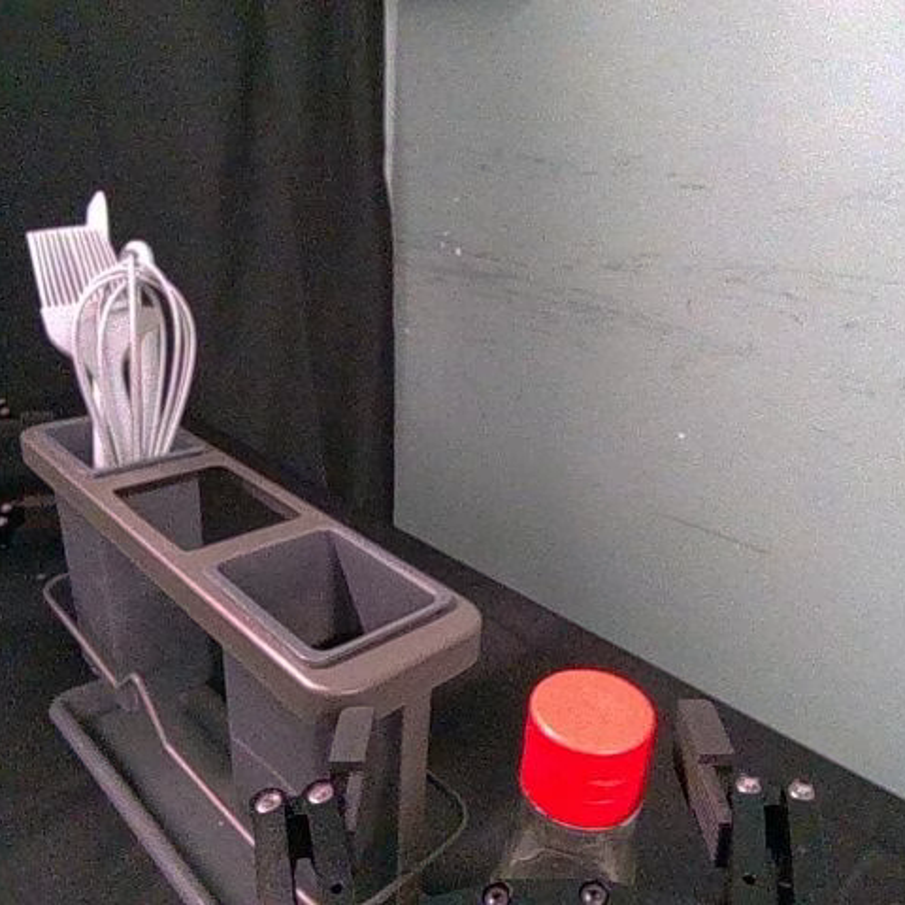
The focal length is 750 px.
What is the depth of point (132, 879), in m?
0.302
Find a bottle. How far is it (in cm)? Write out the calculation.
Position in the image: (592, 724)
Endpoints: (520, 770), (643, 788)
Apparent size = sqrt((643 - 520)^2 + (788 - 770)^2) = 124 px
Actual size ≈ 2.8 cm
Distance = focal length * actual size / apparent size = 750 * 2.8 / 124 = 16.9 cm
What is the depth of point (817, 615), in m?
0.699
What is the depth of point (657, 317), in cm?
73.8
